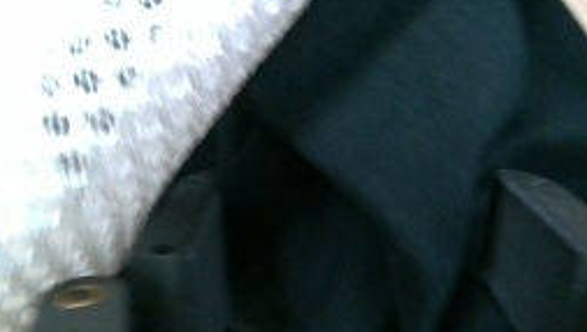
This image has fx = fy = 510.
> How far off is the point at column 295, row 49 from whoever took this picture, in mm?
Around 92 mm
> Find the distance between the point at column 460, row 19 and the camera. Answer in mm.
Around 90 mm
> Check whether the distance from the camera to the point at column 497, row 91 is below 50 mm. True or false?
False
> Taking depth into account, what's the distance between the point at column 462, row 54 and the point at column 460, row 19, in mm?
Around 6 mm
